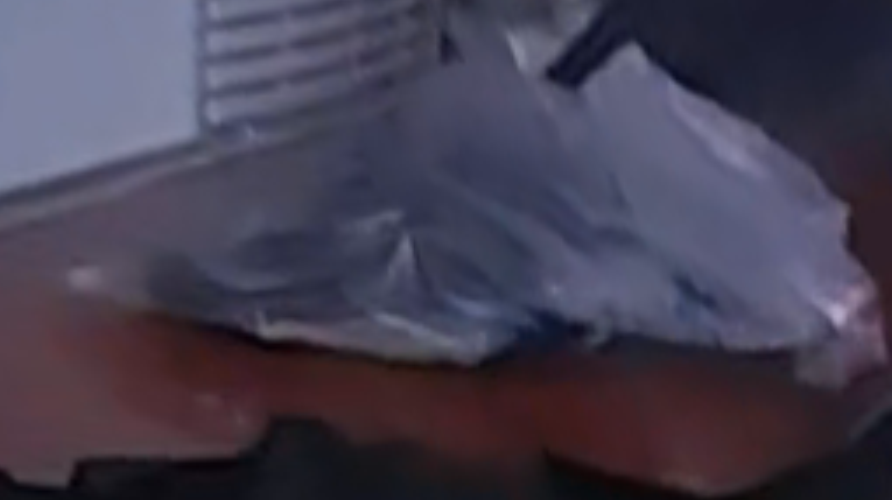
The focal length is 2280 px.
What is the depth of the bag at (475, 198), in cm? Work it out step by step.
Edge pixels: (72, 275), (878, 317)
Actual size ≈ 36.4 cm
Size in the image = √((878 − 72)² + (317 − 275)²) = 807 px
Depth = focal length × actual size / size in the image = 2280 × 36.4 / 807 = 102.8 cm
